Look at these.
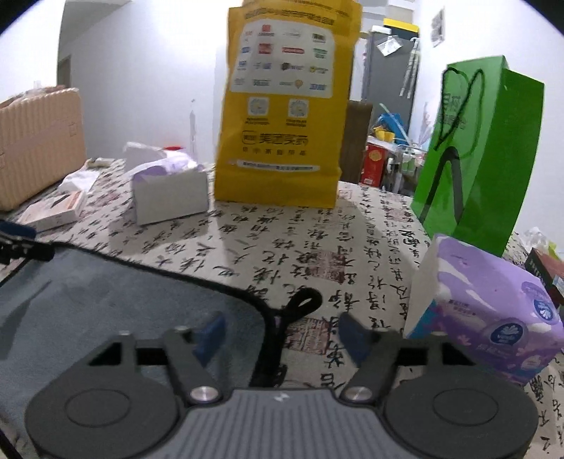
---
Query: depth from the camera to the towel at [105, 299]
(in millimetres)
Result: 176
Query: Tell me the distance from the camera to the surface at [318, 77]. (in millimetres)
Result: 245
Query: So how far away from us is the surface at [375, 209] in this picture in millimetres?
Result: 388
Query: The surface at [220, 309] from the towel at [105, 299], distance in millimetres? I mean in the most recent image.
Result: 99
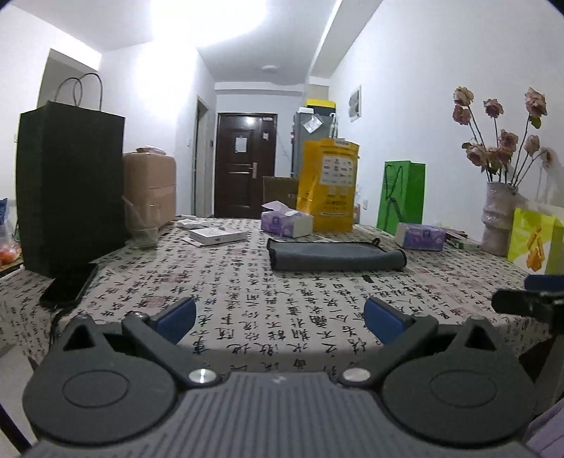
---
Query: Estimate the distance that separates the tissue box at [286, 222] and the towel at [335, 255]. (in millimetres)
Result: 267
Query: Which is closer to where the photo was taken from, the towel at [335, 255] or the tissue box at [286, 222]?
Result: towel
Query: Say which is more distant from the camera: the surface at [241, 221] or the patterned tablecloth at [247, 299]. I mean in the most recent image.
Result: surface at [241, 221]
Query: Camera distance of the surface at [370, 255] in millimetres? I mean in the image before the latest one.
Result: 277
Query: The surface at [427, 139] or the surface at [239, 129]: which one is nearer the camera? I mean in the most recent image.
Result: surface at [427, 139]
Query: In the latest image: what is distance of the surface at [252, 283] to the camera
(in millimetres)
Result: 428
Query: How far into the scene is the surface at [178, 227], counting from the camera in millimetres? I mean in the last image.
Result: 804
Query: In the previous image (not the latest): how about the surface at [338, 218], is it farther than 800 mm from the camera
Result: no
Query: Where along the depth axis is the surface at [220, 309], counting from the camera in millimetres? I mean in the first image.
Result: 185
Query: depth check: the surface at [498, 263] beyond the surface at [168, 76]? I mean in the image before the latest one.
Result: no
